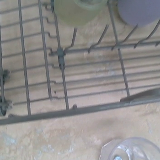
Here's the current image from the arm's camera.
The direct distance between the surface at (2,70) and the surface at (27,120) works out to 6.6 in.
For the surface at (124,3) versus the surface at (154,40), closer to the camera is the surface at (124,3).
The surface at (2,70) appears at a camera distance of 11.9 in.
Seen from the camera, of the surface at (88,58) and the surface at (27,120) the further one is the surface at (88,58).
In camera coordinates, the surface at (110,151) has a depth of 12.4 in.
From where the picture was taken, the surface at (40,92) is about 12.9 in away.
